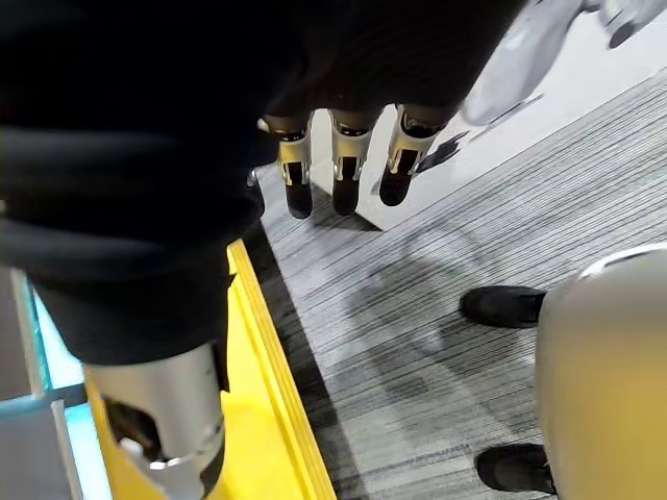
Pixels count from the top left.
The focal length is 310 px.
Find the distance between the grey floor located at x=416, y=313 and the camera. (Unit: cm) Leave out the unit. 55.9
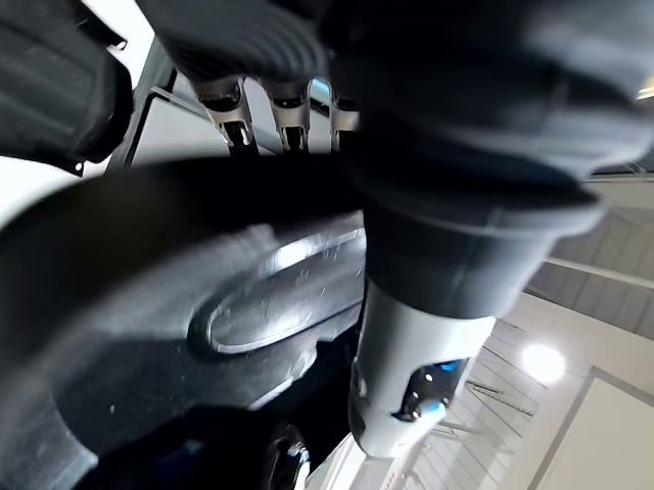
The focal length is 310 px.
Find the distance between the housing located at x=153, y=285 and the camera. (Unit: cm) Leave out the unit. 7.1
